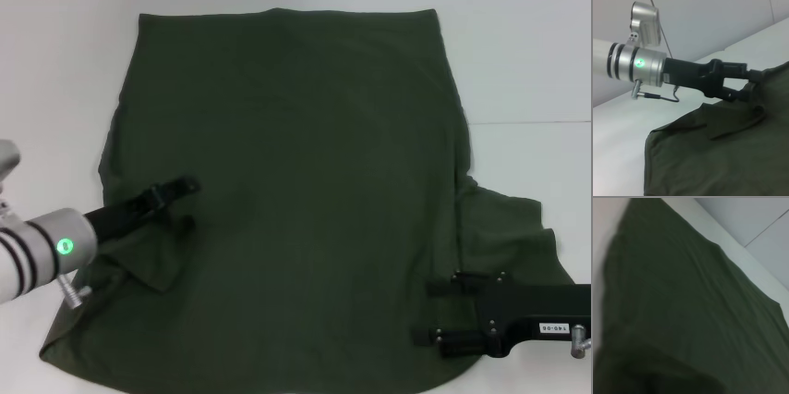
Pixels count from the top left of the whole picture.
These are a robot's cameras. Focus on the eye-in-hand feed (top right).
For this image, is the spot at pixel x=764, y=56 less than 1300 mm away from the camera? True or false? True.
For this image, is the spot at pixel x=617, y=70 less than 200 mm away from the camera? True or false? False.
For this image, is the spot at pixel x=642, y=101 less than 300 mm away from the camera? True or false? False.
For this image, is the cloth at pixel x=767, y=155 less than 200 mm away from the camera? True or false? False.
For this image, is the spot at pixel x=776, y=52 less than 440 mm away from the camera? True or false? False.
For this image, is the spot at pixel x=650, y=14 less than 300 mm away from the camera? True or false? False.
